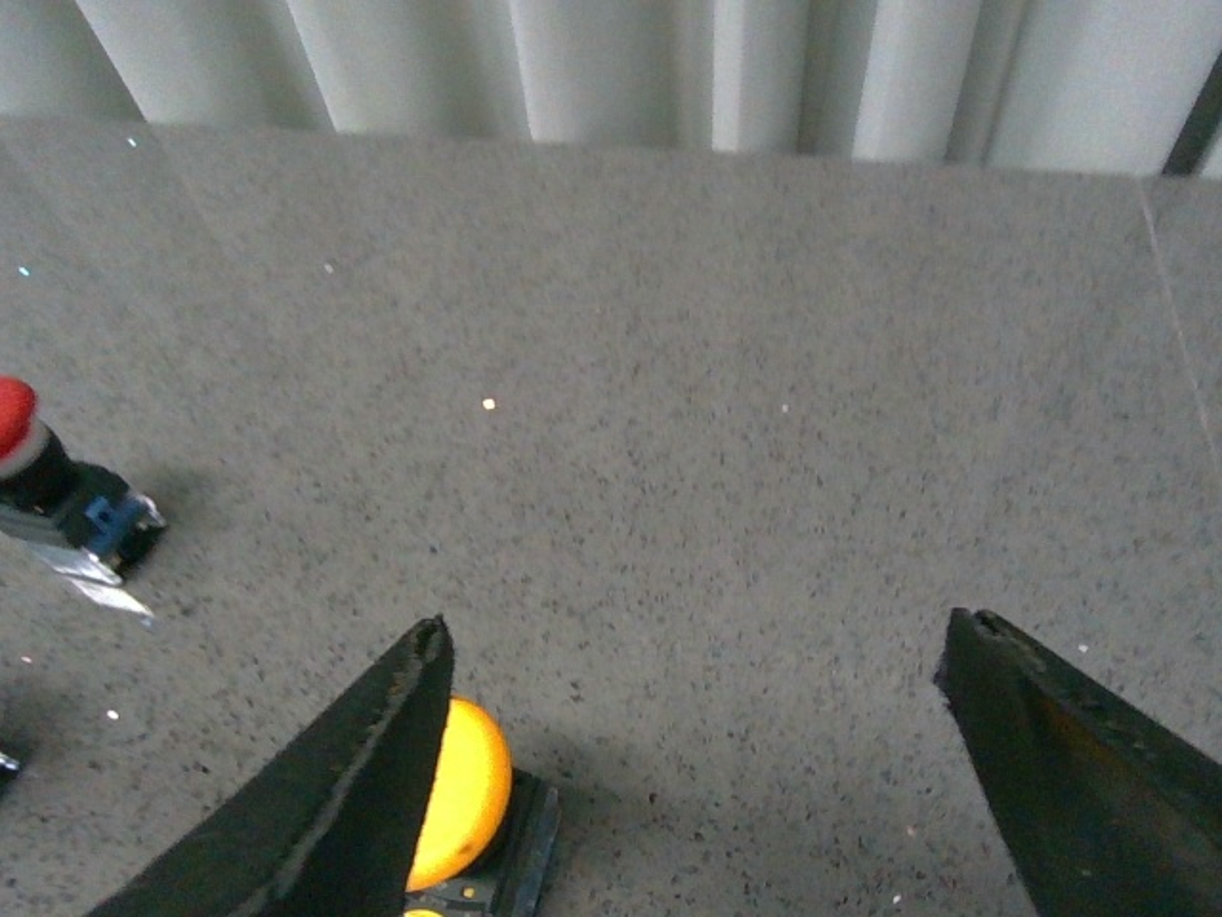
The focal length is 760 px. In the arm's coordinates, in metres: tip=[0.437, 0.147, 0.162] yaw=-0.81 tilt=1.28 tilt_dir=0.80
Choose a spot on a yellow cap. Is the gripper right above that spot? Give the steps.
Yellow cap: pixel (472, 782)
Where the gripper would land: (699, 908)
Gap right in the picture ≈ -0.043 m
Gap up in the picture ≈ 0.005 m
Picture right, in the arm's axes = (cos(yaw), sin(yaw)) = (cos(-0.81), sin(-0.81)) = (0.689, -0.724)
Picture up, in the arm's axes = (-sin(yaw), cos(yaw)) = (0.724, 0.689)
Move = gap right × picture right + gap up × picture up = -0.043 × (0.689, -0.724) + 0.005 × (0.724, 0.689) = (-0.026, 0.035) m
Goal = tip + move = (0.437, 0.147) + (-0.026, 0.035) = (0.411, 0.182) m
Distance to move = √((-0.026)² + 0.035²) = 0.044 m
Lined up (within 0.02 m)? 0.044 ≥ 0.02, so no
